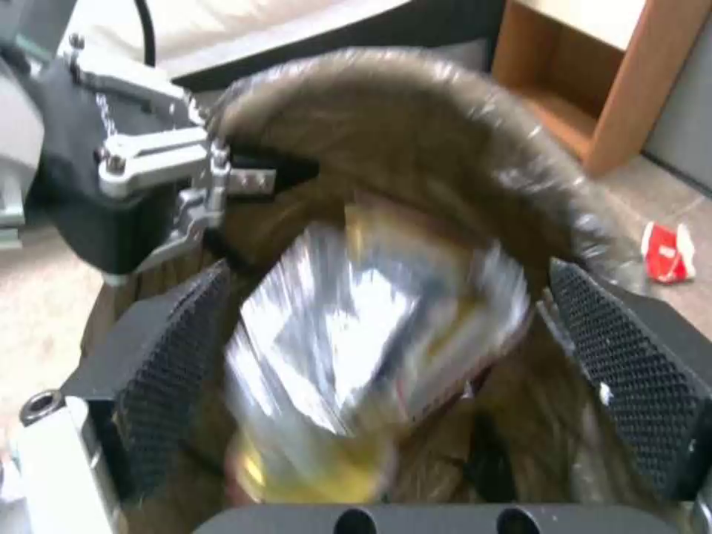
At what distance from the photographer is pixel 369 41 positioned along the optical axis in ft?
3.112

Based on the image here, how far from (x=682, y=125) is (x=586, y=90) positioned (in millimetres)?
301

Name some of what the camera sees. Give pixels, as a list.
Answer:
- crinkled silvery-yellow wrapper (371, 326)

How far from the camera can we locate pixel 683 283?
82.6cm

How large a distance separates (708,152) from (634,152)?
0.561 ft

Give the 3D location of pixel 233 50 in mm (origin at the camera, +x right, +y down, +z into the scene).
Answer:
(-265, -356, 788)

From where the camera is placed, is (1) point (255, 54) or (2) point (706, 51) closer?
(1) point (255, 54)

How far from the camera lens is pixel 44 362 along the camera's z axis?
67.8 cm

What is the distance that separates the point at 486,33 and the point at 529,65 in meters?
0.261

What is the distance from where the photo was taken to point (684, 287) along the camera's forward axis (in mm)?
819

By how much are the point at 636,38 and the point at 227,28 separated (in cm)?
94.8

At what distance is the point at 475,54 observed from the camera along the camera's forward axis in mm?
1162

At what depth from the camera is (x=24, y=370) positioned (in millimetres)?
667

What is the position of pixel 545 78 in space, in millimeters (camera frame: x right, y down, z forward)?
(719, -529, 1344)

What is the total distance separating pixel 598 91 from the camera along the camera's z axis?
1239mm

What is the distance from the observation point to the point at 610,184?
3.488 ft

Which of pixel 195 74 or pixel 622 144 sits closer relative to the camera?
pixel 195 74
